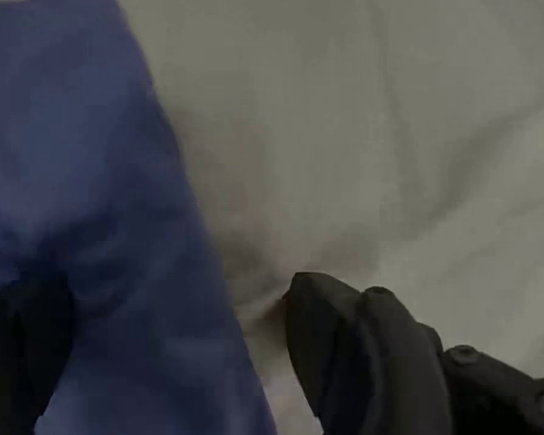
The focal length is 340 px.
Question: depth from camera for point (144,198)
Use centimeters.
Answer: I'd say 11.1 cm.

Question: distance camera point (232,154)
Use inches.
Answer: Maybe 4.8 in.

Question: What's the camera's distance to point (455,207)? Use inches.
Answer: 5.9 in.

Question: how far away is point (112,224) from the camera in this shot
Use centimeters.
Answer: 10.5 cm from the camera.

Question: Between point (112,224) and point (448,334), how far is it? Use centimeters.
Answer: Just about 13.7 cm.

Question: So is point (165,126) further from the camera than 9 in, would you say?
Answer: No.

